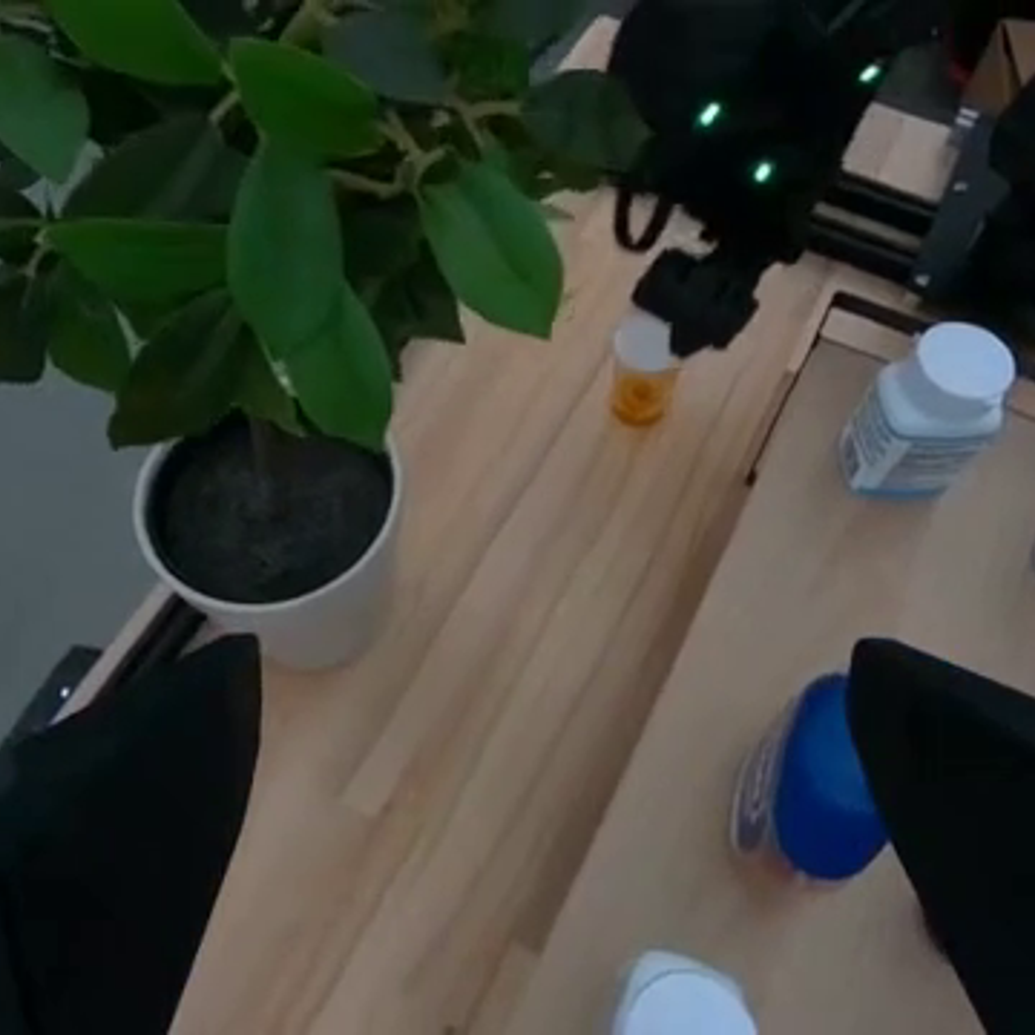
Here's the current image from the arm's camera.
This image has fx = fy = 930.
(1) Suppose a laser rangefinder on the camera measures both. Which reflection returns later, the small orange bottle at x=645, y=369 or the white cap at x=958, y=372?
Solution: the small orange bottle
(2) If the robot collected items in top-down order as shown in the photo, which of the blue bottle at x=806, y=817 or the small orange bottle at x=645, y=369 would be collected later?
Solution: the blue bottle
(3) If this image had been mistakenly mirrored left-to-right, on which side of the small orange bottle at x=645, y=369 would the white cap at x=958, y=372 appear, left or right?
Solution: left
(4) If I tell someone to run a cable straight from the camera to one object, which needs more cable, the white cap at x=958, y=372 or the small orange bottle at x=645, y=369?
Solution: the small orange bottle
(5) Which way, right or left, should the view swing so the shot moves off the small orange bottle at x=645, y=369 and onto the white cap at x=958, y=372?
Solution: right
